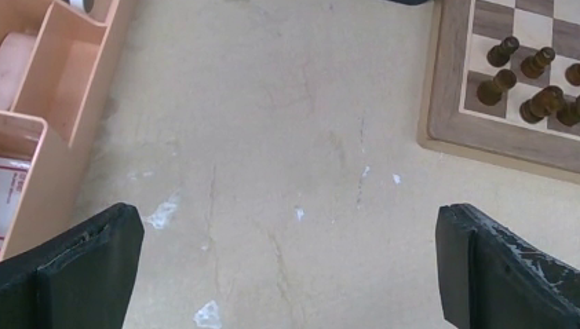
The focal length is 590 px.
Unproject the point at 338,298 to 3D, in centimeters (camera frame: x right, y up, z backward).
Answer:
(3.1, -8.4, -38.4)

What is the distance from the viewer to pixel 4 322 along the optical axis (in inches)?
3.47

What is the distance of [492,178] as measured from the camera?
41.4cm

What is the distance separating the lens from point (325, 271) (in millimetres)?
387

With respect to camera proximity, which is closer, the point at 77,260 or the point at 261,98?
the point at 77,260

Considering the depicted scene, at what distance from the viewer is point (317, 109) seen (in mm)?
414

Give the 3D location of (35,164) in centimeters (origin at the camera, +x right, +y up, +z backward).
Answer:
(-12.4, 0.1, -29.7)

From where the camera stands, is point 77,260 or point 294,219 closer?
point 77,260

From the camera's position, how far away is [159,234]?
15.08 inches

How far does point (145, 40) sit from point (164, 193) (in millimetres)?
110

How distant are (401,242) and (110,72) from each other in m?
0.223

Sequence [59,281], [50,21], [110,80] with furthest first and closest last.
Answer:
[110,80] > [50,21] > [59,281]

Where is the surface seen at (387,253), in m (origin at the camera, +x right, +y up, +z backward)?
(0.065, -0.059, -0.394)

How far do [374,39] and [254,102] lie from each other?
0.103 metres

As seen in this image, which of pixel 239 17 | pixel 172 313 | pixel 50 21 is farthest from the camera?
pixel 239 17

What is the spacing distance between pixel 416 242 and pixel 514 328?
30.4 centimetres

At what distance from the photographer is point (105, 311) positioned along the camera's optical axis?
12.7 cm

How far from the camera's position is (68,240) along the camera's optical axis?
117 millimetres

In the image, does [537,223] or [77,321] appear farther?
[537,223]

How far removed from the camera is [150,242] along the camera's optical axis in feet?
1.250

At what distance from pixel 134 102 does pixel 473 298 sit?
32.1 cm

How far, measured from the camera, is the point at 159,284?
0.375m

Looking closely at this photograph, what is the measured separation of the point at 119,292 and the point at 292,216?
261mm
